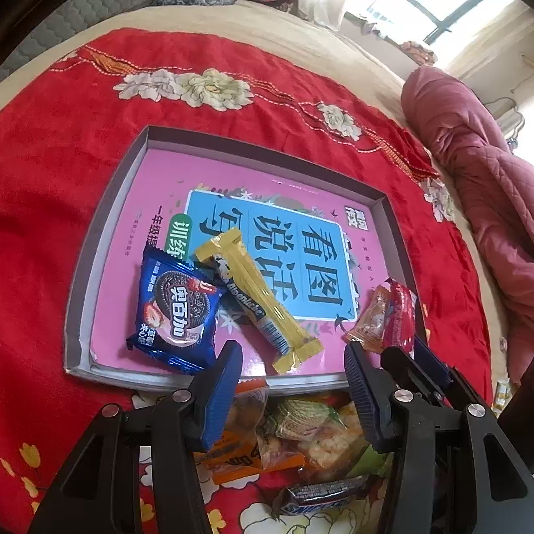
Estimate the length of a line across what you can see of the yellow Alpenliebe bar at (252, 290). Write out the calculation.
Physical size ≈ 11.6 cm
Edge pixels: (214, 236), (302, 362)
Apparent size = √((302 - 214)² + (362 - 236)²) = 154 px
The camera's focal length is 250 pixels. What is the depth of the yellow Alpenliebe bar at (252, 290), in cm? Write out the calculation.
Distance = focal length · physical size / apparent size = 250 · 11.6 / 154 = 18.8 cm
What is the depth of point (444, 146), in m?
0.571
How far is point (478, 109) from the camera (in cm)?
46.3
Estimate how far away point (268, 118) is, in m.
0.290
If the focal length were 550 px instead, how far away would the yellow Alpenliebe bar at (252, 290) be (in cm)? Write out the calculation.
Distance = focal length · physical size / apparent size = 550 · 11.6 / 154 = 41.4 cm
